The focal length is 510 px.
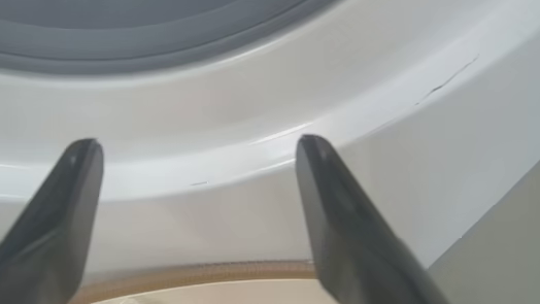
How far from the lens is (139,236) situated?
12.99 inches

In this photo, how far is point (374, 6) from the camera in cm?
23.9

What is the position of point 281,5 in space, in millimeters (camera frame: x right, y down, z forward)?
(6, -65, 220)

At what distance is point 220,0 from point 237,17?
0.038 feet

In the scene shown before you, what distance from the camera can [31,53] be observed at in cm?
21.4

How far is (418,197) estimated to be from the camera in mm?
365

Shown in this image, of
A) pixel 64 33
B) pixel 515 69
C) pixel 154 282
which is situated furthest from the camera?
pixel 154 282

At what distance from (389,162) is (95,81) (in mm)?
179

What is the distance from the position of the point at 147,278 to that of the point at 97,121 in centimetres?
13.8

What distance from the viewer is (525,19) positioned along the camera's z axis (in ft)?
0.804

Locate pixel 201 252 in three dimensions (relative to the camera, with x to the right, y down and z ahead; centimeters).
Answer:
(-4.8, 6.9, 36.2)

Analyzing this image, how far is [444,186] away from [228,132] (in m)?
0.158

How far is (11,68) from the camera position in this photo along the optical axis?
8.59 inches

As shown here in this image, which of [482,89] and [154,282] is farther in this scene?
[154,282]

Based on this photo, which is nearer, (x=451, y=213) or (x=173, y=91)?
(x=173, y=91)

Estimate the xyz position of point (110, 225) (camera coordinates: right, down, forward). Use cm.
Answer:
(-9.8, 4.6, 31.2)

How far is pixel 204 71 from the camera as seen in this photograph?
9.85 inches

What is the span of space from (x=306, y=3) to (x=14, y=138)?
0.544 ft

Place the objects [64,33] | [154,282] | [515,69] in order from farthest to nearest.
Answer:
[154,282]
[515,69]
[64,33]

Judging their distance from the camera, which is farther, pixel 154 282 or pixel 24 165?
pixel 154 282

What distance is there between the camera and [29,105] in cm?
24.0

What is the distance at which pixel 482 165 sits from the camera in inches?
13.66

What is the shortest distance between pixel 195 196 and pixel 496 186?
0.688ft
